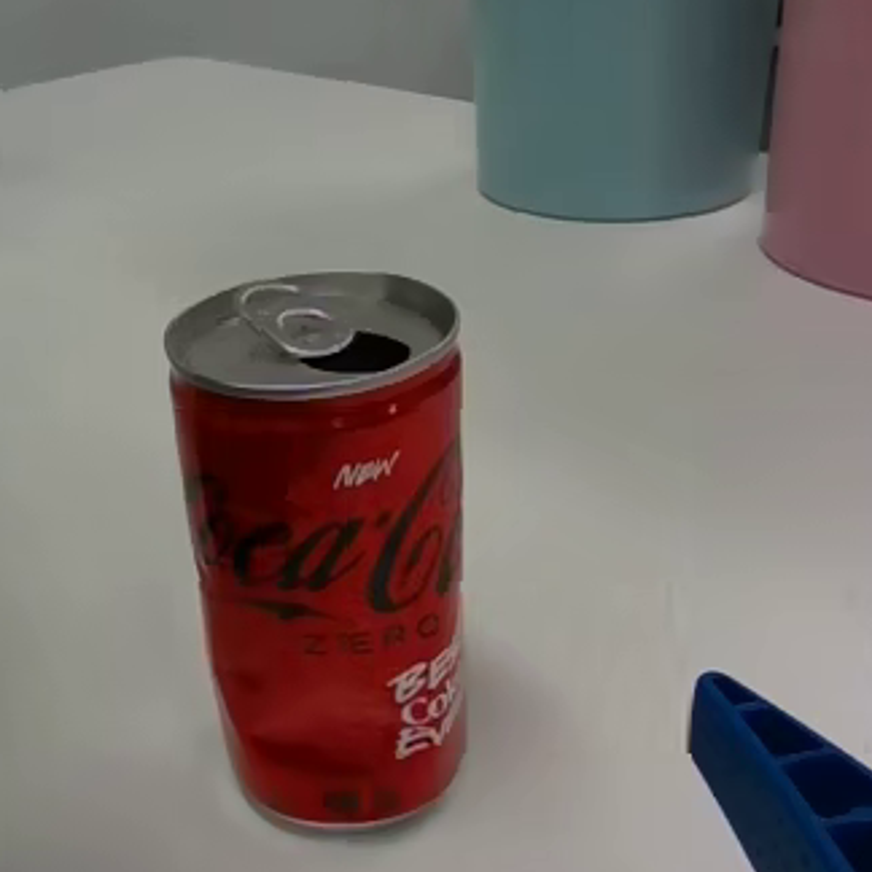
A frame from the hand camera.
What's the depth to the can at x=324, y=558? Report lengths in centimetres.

18.0

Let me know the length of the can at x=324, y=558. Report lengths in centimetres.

10.9

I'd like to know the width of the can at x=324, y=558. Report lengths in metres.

0.049

